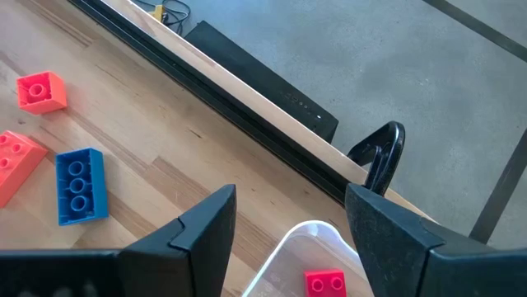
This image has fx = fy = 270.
Query: From the camera's viewpoint, should the blue block seen at (x=81, y=186) be moved left or right to close the sideways gap to the red block seen at (x=324, y=280)?
Result: Right
Query: If the picture were gradually cropped from its left side, which of the blue block seen at (x=81, y=186) or the red block seen at (x=324, y=280) would survive longer?
Result: The red block
Query: If you swept your gaze across the photo from one side edge to the other, which edge, left or right, should you start from to reach the orange block seen at (x=41, y=86) as late as possible?
Result: Right
Query: Would a small move of the gripper to the camera's left take it farther from the orange block seen at (x=41, y=86)?
Result: No
